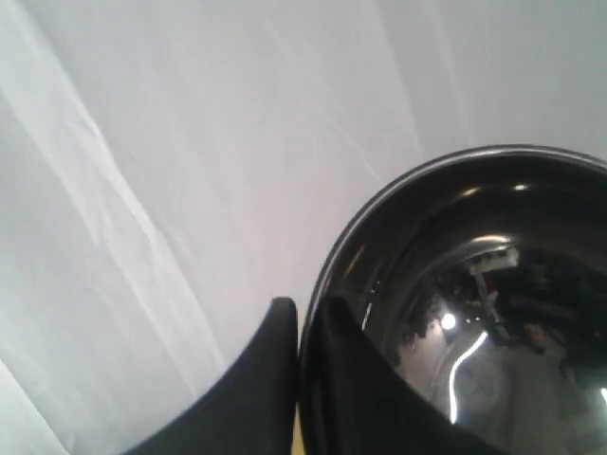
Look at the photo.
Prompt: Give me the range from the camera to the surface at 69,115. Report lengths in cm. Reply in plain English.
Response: The distance between the lens and the surface at 69,115 is 41 centimeters.

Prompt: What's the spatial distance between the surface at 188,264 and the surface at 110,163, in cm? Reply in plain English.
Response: Going straight from the surface at 188,264 to the surface at 110,163 covers 13 centimeters.

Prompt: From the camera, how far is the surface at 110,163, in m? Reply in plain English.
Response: From the lens, the surface at 110,163 is about 0.42 meters away.

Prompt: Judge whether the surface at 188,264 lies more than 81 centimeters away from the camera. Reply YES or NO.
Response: NO.

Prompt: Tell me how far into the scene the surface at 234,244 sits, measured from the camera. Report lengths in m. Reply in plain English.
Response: The camera sees the surface at 234,244 at a depth of 0.46 meters.

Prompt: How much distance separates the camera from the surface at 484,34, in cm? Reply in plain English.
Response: From where the picture was taken, the surface at 484,34 is about 36 centimeters away.

